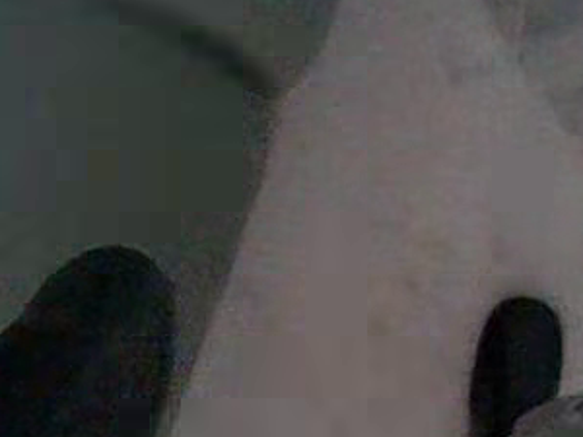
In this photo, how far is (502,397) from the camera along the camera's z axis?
606 mm

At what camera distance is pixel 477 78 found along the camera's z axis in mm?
649

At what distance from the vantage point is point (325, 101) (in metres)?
0.666

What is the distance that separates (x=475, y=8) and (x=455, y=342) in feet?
0.912

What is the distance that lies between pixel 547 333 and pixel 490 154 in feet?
0.502

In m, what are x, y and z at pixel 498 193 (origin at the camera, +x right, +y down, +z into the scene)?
(0.171, -0.021, 0.643)

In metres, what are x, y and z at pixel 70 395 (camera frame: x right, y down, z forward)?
(-0.020, 0.016, 0.073)

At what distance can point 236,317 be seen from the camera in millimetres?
668

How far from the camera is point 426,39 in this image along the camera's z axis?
65.6 cm

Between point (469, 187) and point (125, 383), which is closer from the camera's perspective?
point (125, 383)

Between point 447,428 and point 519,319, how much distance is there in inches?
4.30

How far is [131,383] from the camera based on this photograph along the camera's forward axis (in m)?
0.087

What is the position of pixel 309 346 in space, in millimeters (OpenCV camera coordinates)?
(16, 107, 659)

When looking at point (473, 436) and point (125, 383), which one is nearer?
point (125, 383)

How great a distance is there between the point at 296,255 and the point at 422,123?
15.2 cm

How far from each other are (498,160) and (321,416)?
258 mm

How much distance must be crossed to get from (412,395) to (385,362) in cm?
3.5

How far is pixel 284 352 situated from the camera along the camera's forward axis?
2.170 ft

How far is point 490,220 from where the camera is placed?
64.3cm

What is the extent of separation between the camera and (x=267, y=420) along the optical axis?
661 millimetres
